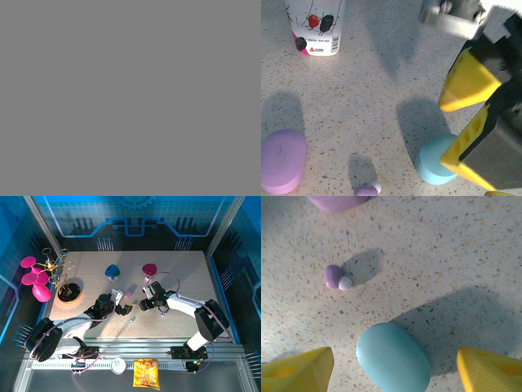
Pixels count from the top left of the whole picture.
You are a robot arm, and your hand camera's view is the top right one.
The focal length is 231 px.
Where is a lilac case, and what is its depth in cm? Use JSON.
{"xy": [281, 160], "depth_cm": 19.9}
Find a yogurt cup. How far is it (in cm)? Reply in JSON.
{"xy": [315, 14], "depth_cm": 28.0}
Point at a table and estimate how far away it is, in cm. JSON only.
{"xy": [409, 48], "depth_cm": 37.3}
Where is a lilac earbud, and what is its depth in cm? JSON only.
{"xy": [368, 195], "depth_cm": 20.0}
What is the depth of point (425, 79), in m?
0.33
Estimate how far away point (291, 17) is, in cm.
29.1
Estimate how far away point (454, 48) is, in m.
0.39
